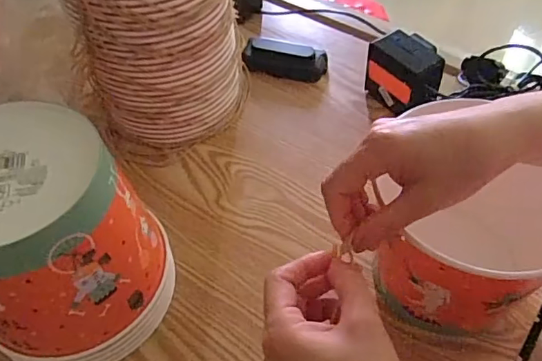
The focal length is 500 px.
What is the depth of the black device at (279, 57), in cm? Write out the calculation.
Edges: (242, 51), (327, 68)
Actual size ≈ 11.0 cm
Apparent size = sqrt((327 - 242)^2 + (68 - 51)^2) = 87 px
Depth = focal length * actual size / apparent size = 500 * 11.0 / 87 = 63.2 cm
